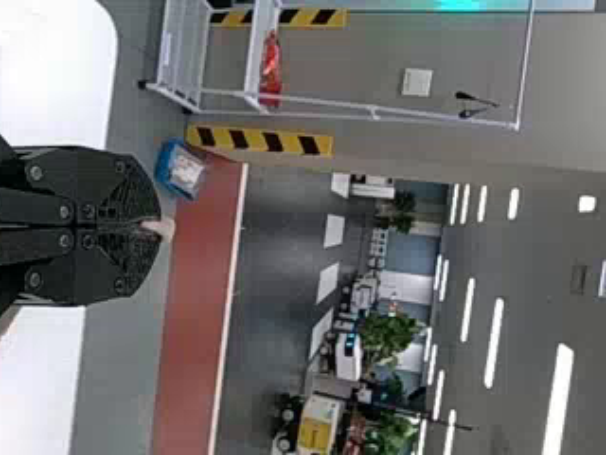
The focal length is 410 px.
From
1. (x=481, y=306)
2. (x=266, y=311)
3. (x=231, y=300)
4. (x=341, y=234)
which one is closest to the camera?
(x=231, y=300)

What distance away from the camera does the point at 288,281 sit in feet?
15.814

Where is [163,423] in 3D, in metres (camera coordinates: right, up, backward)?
(-0.838, -1.180, -2.445)

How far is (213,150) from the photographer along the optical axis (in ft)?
7.991

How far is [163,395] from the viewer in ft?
7.854

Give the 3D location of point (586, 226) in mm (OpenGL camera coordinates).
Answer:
(2426, 8, -3522)

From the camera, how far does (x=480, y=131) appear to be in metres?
1.832

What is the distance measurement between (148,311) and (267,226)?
6.076ft

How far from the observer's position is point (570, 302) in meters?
3.611

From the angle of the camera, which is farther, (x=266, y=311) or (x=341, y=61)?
(x=266, y=311)

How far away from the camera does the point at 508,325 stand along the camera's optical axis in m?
5.456

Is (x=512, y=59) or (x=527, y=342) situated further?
(x=527, y=342)

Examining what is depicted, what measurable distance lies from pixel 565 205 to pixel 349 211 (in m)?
5.151

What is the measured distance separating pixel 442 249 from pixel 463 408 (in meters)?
6.924

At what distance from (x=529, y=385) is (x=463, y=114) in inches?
154.39

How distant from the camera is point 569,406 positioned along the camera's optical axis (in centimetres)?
336.4

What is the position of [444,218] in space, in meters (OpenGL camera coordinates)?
(4.898, 0.296, -14.332)

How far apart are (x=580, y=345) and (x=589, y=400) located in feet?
1.464

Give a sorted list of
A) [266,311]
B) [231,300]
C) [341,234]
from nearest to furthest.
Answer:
[231,300] < [266,311] < [341,234]

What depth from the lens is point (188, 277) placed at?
2501mm

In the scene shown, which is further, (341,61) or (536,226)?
(536,226)

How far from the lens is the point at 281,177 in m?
4.040

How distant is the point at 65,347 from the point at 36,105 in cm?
28.6
